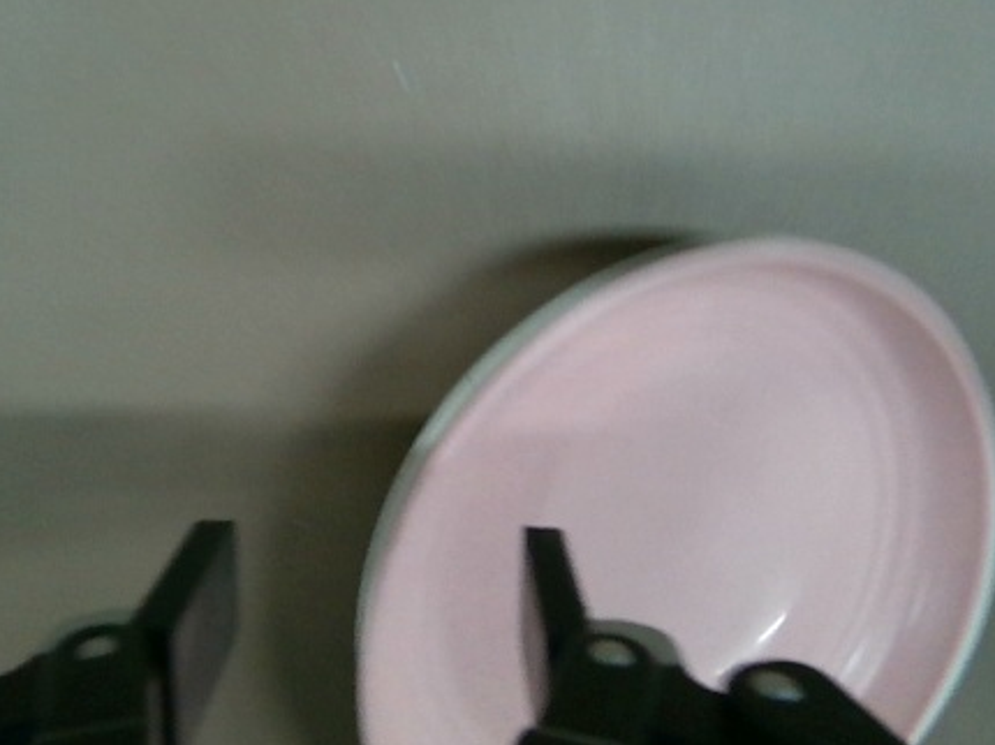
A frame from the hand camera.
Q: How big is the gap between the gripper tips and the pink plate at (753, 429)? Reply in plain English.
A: That's about 0.132 m.
